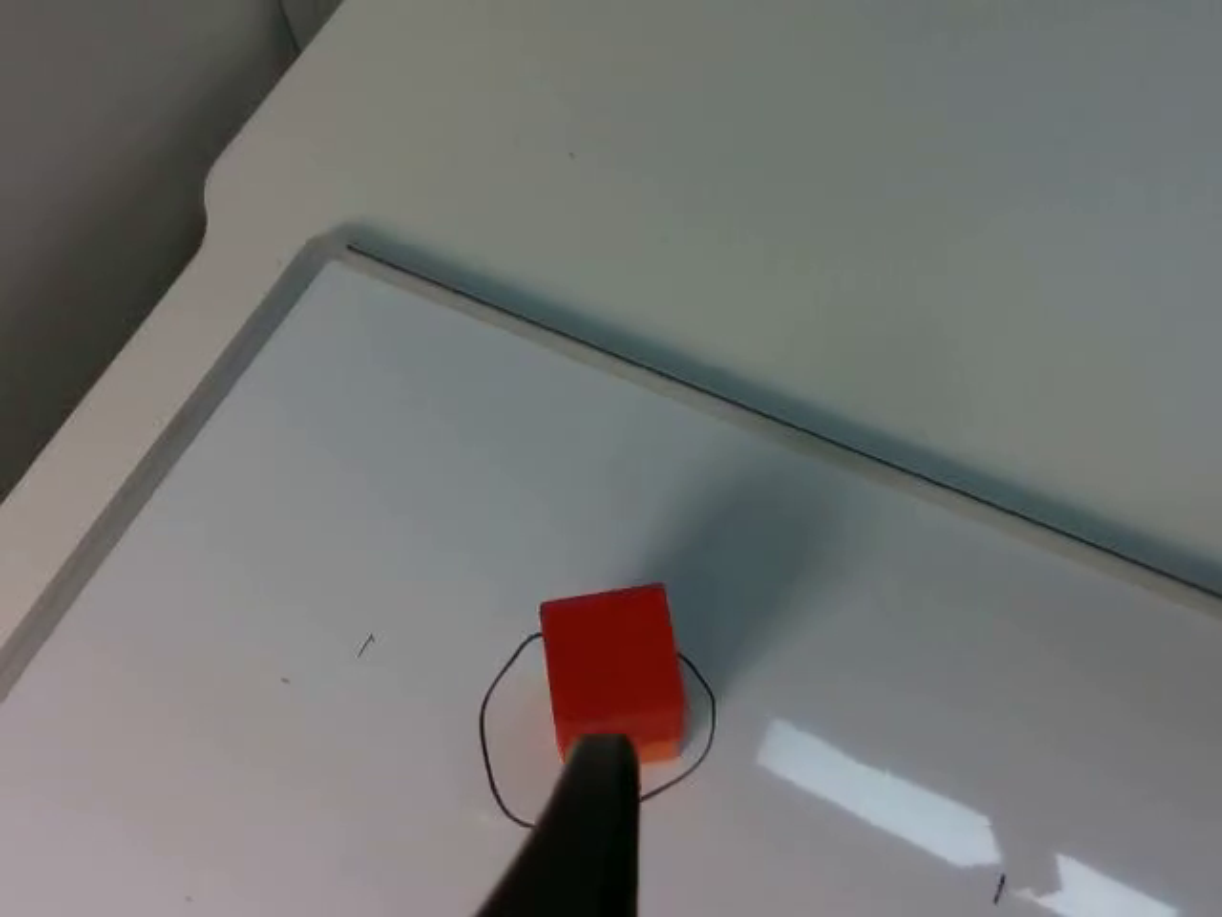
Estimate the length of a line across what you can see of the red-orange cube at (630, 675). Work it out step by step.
Physical size ≈ 4.8 cm
Endpoints: (551, 687), (678, 669)
Apparent size = √((678 - 551)² + (687 - 669)²) = 128 px
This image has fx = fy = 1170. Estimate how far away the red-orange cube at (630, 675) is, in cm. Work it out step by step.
Distance from the camera = focal length · physical size / apparent size = 1170 · 4.8 / 128 = 43.9 cm
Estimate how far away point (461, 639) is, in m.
0.555
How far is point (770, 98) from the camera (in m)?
0.697
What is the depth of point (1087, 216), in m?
0.648
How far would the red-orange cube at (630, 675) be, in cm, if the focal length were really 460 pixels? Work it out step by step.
Distance from the camera = focal length · physical size / apparent size = 460 · 4.8 / 128 = 17.2 cm
